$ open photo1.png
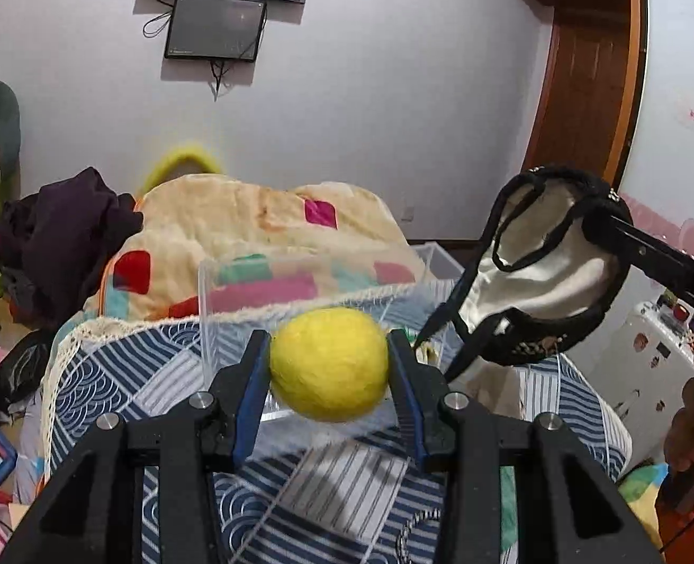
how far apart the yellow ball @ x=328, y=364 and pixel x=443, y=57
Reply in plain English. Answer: The estimated distance from pixel x=443, y=57 to the yellow ball @ x=328, y=364 is 193.0 cm.
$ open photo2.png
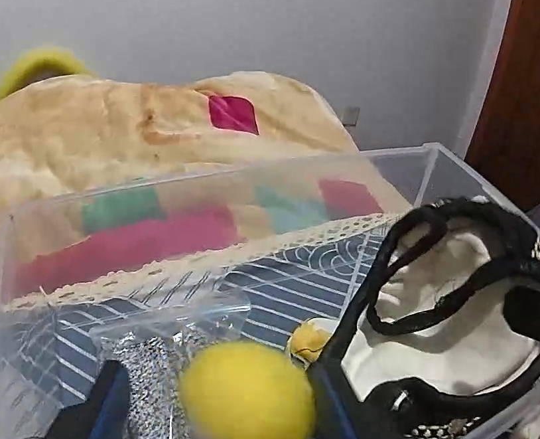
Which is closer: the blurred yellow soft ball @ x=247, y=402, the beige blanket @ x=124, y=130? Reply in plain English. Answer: When the blurred yellow soft ball @ x=247, y=402 and the beige blanket @ x=124, y=130 are compared by distance to the camera, the closer is the blurred yellow soft ball.
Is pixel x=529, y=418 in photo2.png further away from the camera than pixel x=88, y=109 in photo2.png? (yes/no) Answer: no
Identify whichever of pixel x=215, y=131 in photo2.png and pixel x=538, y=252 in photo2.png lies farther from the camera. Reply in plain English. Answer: Of pixel x=215, y=131 in photo2.png and pixel x=538, y=252 in photo2.png, the camera is farther from pixel x=215, y=131 in photo2.png.
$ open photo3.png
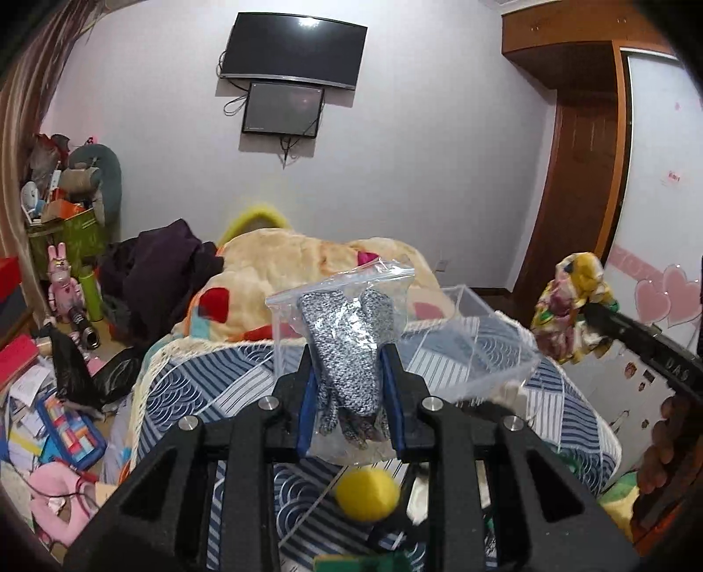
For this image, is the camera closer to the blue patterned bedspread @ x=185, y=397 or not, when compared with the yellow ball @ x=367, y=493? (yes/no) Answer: no
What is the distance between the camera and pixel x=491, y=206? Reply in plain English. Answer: The camera is separated from pixel x=491, y=206 by 183.6 cm.
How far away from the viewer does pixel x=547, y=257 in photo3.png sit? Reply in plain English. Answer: As far as I can tell, pixel x=547, y=257 in photo3.png is 182.5 cm from the camera.
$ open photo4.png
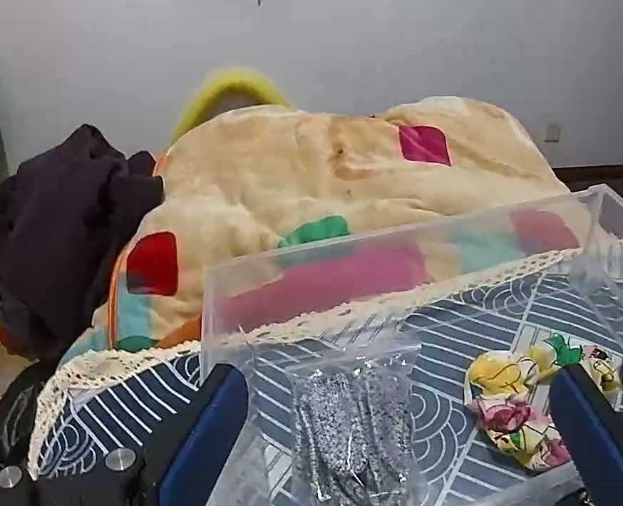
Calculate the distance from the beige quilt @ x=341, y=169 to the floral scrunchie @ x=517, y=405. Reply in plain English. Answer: Measured point to point, the beige quilt @ x=341, y=169 and the floral scrunchie @ x=517, y=405 are 50.3 cm apart.
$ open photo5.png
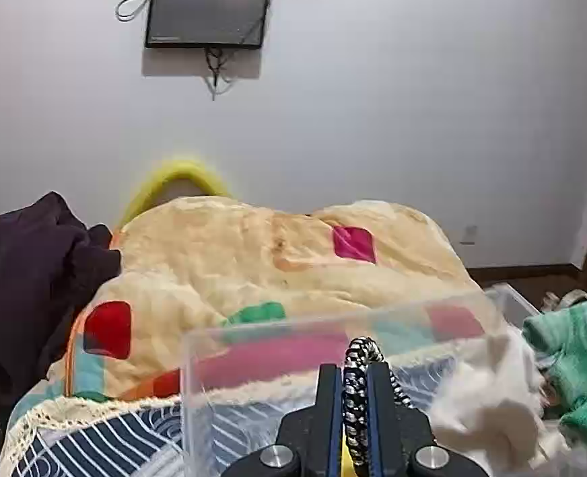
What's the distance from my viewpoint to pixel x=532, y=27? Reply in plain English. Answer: In this image, the depth of pixel x=532, y=27 is roughly 149.1 cm.
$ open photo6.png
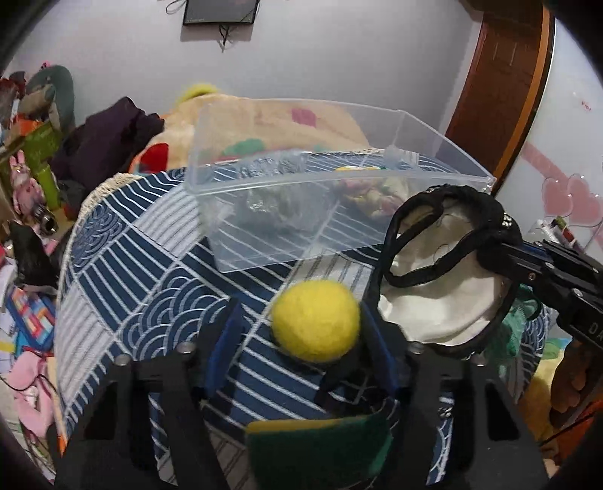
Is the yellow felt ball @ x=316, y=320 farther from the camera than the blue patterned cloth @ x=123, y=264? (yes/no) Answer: no
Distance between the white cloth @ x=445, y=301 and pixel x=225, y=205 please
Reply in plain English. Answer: The estimated distance from pixel x=225, y=205 to the white cloth @ x=445, y=301 is 13.3 cm.
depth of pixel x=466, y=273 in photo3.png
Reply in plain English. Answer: From where the picture was taken, pixel x=466, y=273 in photo3.png is about 206.6 cm away.
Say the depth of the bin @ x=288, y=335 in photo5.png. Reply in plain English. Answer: Seen from the camera, the bin @ x=288, y=335 in photo5.png lies at a depth of 27.6 cm.
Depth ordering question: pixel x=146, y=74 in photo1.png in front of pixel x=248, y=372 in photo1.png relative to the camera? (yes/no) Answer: no
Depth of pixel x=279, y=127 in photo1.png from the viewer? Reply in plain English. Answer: Relative to the camera, pixel x=279, y=127 in photo1.png sits at a depth of 137.3 cm.
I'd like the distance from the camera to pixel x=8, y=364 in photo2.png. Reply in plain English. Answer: The distance from the camera to pixel x=8, y=364 in photo2.png is 10.8 cm.
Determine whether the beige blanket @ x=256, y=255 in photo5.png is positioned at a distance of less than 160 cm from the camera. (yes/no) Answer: yes
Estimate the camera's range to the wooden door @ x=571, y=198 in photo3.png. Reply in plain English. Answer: The distance between the camera and the wooden door @ x=571, y=198 in photo3.png comes out to 153.0 cm.
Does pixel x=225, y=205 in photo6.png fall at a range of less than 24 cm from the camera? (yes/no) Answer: yes
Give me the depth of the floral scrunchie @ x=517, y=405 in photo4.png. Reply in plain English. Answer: The floral scrunchie @ x=517, y=405 in photo4.png lies at roughly 19.0 cm from the camera.
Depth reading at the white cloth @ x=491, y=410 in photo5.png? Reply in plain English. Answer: Seen from the camera, the white cloth @ x=491, y=410 in photo5.png lies at a depth of 17.3 cm.
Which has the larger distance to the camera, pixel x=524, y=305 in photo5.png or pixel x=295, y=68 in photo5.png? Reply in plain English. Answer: Comparing pixel x=295, y=68 in photo5.png and pixel x=524, y=305 in photo5.png, the more distant object is pixel x=295, y=68 in photo5.png.
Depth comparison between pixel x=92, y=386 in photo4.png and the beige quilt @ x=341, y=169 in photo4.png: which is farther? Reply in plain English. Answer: Comparing how far pixel x=92, y=386 in photo4.png and the beige quilt @ x=341, y=169 in photo4.png are from the camera, the farther is the beige quilt @ x=341, y=169 in photo4.png.
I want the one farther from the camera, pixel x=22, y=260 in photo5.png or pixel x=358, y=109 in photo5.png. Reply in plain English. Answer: Ranking pixel x=22, y=260 in photo5.png and pixel x=358, y=109 in photo5.png by depth, the farther comes out as pixel x=358, y=109 in photo5.png.
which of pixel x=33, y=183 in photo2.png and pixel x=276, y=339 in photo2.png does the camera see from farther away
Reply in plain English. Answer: Of the pair pixel x=33, y=183 in photo2.png and pixel x=276, y=339 in photo2.png, the one farther out is pixel x=33, y=183 in photo2.png.
